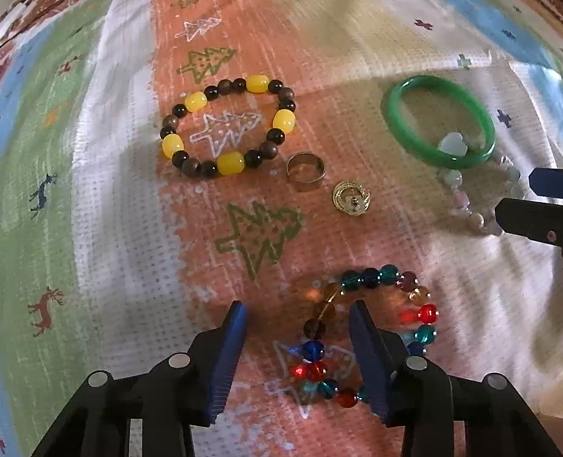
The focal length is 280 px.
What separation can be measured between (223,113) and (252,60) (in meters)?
0.05

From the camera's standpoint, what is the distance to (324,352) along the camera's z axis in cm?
11.3

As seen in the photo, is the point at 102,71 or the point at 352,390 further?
the point at 102,71

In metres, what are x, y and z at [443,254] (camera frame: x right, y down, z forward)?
(0.081, 0.012, 0.124)

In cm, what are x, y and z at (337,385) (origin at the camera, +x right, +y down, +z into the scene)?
(2.4, 6.8, 10.7)

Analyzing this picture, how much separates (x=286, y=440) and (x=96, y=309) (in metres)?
0.11

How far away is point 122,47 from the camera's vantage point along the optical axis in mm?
192

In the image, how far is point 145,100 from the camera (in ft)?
0.54

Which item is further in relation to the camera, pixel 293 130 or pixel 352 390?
pixel 293 130

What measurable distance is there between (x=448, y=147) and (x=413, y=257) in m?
0.07

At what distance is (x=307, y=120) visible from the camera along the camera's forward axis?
0.15 meters

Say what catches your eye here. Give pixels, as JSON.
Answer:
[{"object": "glossy green bangle", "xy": [439, 124]}]

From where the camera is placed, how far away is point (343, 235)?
0.426 feet

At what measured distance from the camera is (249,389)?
0.353 feet

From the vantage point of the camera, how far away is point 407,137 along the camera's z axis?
143mm

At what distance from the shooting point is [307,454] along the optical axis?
0.318 ft

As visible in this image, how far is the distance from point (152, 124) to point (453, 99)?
20.0cm
